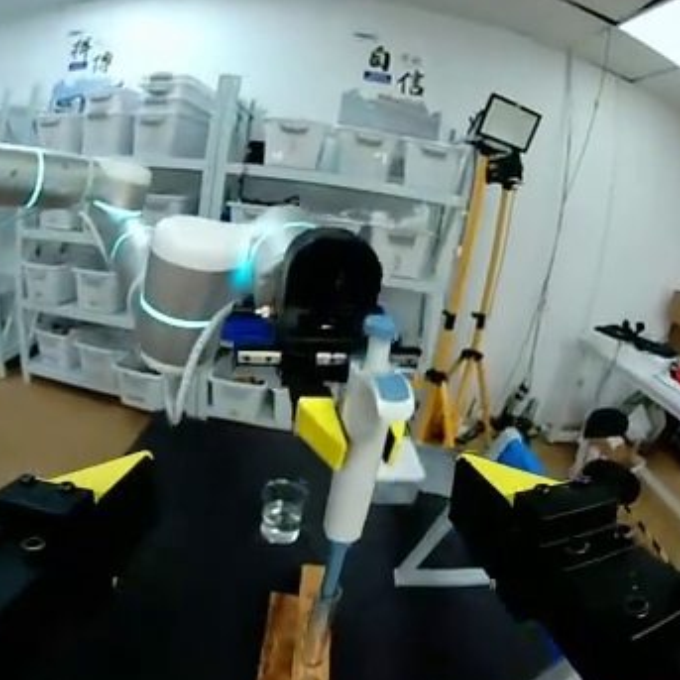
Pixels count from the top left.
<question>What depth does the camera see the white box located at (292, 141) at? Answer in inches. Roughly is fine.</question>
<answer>70 inches</answer>
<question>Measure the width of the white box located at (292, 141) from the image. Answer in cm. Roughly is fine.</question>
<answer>25 centimeters</answer>
